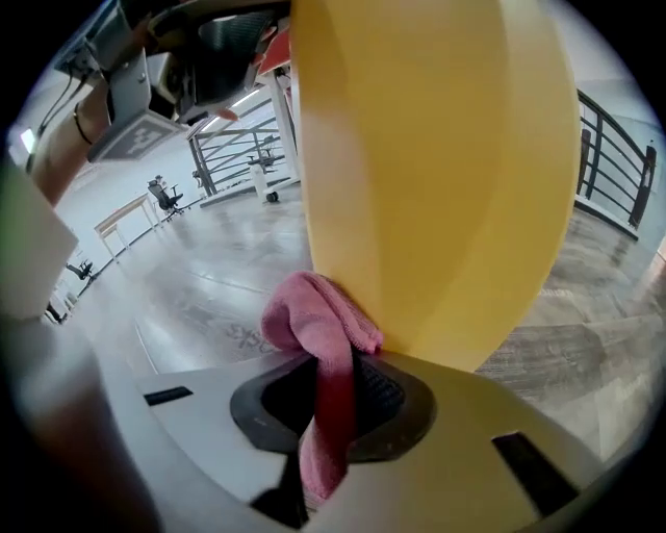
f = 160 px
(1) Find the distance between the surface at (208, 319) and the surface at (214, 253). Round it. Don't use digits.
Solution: twenty-eight centimetres
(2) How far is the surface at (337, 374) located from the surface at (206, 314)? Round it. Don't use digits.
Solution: twenty-seven centimetres
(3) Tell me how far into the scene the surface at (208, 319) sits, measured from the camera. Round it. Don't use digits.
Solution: twenty-two centimetres
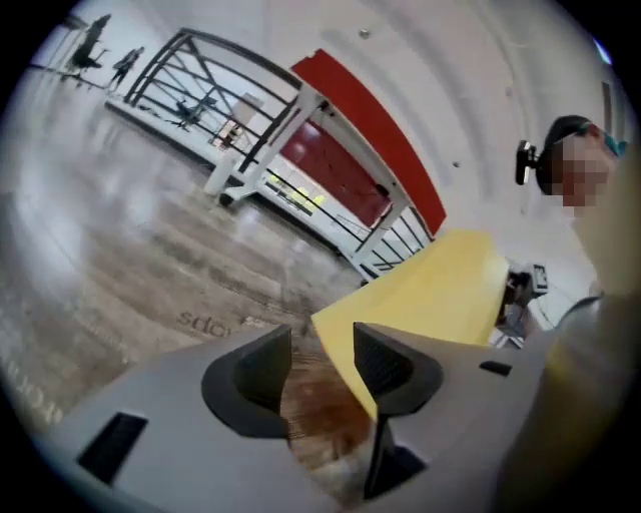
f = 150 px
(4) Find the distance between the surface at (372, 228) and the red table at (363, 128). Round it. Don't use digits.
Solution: ninety centimetres
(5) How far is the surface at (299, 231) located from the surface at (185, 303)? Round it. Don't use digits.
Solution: one hundred three centimetres
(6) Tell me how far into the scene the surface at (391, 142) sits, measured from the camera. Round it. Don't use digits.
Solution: fifty-six centimetres
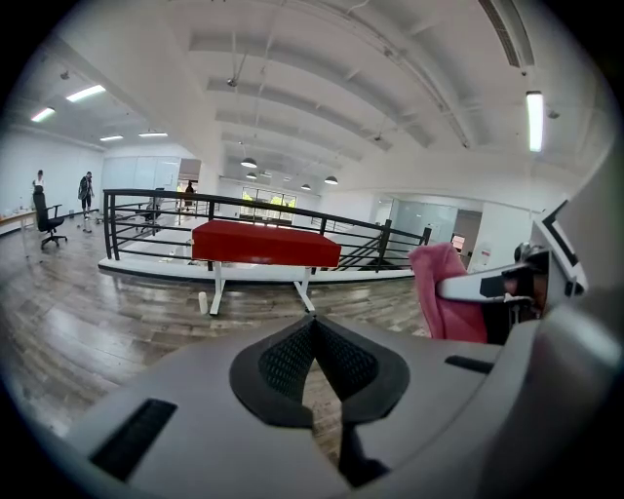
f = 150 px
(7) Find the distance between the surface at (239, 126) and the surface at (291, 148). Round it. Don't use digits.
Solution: one hundred ninety-nine centimetres
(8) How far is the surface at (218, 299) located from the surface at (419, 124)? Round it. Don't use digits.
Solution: four hundred eighty-two centimetres
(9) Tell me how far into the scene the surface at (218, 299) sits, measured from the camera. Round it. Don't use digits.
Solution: one hundred twenty centimetres
